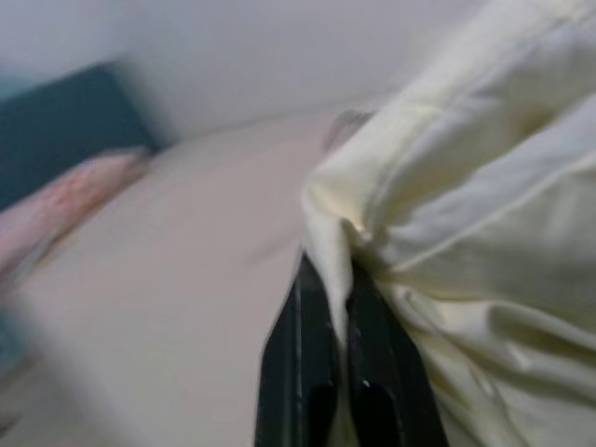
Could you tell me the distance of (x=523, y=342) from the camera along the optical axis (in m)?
0.076

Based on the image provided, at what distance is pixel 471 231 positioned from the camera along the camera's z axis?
7.6 centimetres

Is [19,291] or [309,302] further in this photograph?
[19,291]

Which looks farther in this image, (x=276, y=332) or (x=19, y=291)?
(x=19, y=291)

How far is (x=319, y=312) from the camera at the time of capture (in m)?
0.075

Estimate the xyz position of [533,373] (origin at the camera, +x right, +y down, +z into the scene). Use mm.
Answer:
(48, 32, 77)

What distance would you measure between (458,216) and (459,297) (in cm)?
1.9

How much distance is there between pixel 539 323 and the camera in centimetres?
7.2

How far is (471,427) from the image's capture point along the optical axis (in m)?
0.075

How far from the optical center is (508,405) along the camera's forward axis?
0.254ft

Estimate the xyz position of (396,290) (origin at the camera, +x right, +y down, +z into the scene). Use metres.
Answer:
(0.022, 0.017, 0.086)

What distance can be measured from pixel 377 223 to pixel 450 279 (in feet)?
0.067

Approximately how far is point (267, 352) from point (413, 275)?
3.7 cm

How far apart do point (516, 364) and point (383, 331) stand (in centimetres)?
3.0

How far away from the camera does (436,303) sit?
0.085 meters

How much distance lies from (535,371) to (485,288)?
0.063ft

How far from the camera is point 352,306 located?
3.05 inches

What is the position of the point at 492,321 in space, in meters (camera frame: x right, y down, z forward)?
(0.040, 0.021, 0.077)

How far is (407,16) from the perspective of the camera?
802 mm
